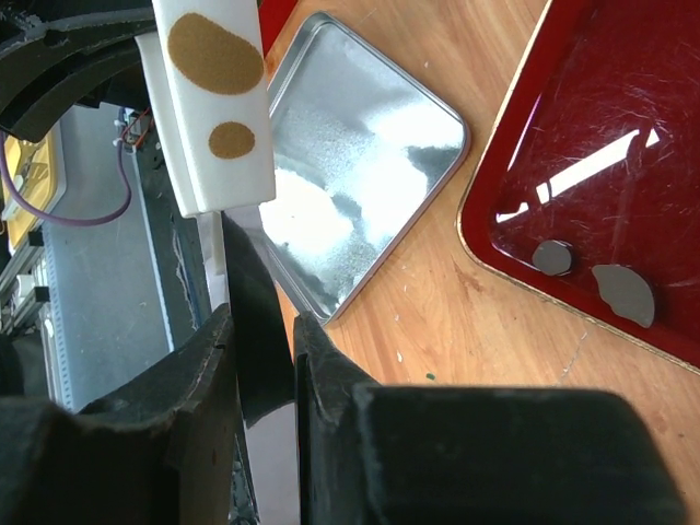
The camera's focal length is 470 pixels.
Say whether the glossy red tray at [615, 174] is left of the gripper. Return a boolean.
False
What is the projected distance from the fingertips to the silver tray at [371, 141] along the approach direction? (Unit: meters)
Approximately 0.198m.
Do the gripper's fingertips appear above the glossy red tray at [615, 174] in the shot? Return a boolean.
False.
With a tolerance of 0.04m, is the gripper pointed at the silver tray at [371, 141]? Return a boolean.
False
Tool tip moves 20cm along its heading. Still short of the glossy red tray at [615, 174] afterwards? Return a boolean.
False
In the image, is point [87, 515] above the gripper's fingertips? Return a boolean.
False.
